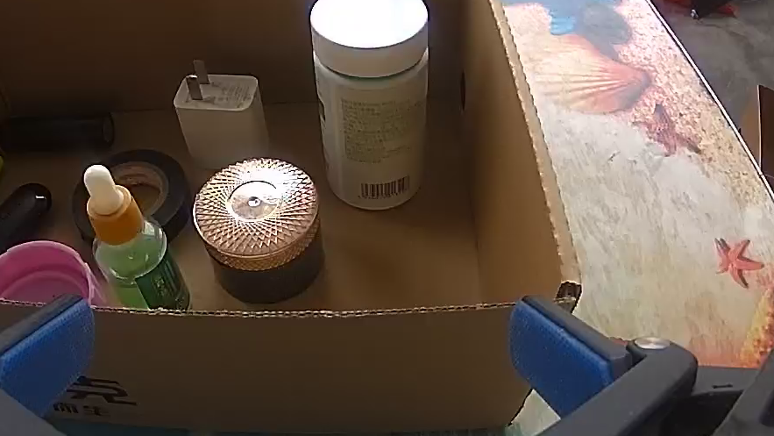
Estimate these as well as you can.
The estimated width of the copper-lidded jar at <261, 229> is 2.2 inches.
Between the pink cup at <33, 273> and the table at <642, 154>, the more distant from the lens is the table.
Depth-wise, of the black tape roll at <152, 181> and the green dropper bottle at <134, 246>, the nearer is the green dropper bottle.
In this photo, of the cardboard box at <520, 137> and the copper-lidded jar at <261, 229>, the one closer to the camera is the cardboard box.
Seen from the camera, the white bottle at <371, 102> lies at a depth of 11.8 inches.
